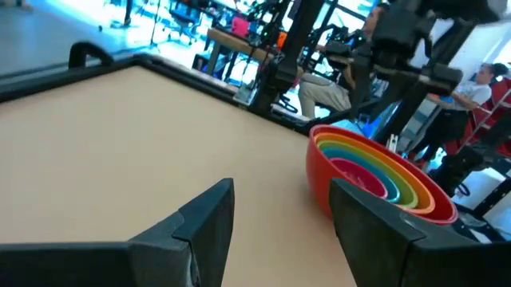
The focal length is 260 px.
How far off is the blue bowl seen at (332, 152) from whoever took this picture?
about 50.2 cm

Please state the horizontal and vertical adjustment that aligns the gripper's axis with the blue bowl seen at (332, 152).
right by 13.3 cm, then down by 13.0 cm

